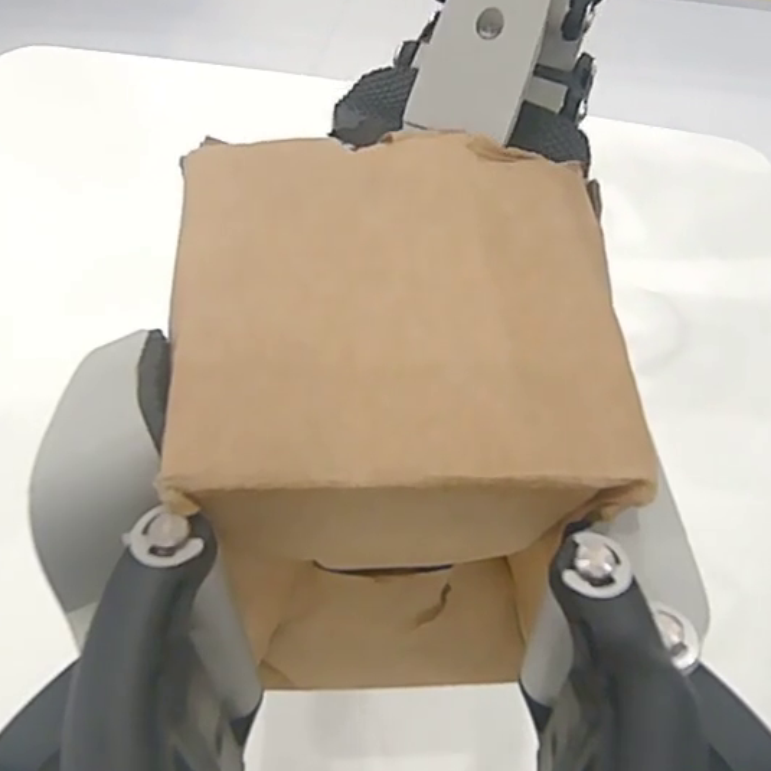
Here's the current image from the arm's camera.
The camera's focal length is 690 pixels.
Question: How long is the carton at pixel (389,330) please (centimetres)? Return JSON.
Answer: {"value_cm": 10.0}

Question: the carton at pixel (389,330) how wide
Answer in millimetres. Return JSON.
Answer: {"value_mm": 66}

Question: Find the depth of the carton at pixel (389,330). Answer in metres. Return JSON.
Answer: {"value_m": 0.104}

